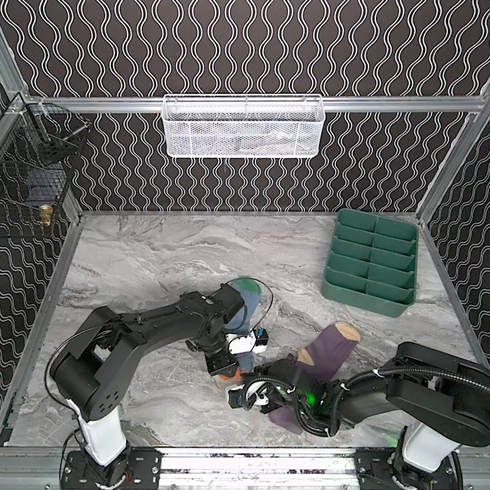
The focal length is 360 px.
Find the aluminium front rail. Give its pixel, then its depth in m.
(312, 474), 0.769 m
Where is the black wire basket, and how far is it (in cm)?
(23, 182), 93.6 cm
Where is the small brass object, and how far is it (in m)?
(46, 211), 0.829 m
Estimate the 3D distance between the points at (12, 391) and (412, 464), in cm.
90.6
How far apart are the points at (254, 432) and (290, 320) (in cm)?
30.0
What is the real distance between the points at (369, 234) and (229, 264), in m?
0.426
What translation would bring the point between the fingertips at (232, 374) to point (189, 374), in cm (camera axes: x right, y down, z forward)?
-10.4, 0.5, 1.7
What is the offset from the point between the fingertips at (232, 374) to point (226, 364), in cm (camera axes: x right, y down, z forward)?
-1.2, -5.4, -9.2
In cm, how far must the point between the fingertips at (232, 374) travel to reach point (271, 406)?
12.1
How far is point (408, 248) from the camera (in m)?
1.079
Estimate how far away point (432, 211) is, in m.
1.227
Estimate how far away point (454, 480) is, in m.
0.747
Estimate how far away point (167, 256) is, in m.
1.121
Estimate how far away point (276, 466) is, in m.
0.771
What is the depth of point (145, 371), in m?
0.892
